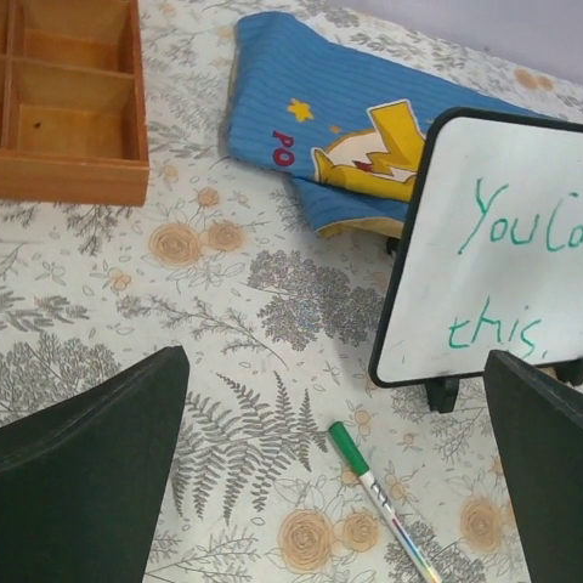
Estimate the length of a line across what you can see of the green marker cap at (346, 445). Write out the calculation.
Actual size ≈ 4.2 cm
Endpoints: (333, 423), (362, 473)
Size in pixels = √((362 − 333)² + (473 − 423)²) = 58 px
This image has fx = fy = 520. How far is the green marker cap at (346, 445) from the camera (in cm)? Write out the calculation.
Distance = focal length × actual size ÷ size in pixels = 520 × 4.2 ÷ 58 = 37.7 cm
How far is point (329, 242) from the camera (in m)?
0.47
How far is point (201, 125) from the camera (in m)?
0.47
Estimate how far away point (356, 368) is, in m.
0.43
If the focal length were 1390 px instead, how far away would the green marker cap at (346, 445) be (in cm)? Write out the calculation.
Distance = focal length × actual size ÷ size in pixels = 1390 × 4.2 ÷ 58 = 100.7 cm
